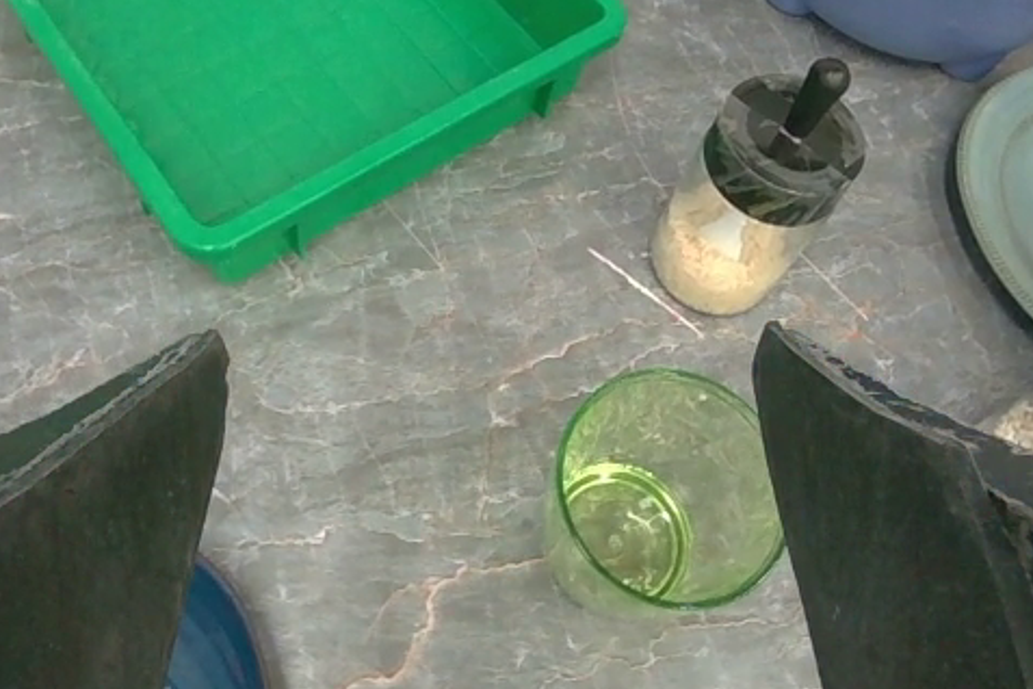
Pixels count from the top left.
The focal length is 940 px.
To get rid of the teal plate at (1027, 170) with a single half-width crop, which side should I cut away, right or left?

right

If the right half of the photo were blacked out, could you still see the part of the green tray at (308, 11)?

yes

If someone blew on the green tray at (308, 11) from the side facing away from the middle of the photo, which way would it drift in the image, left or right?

right

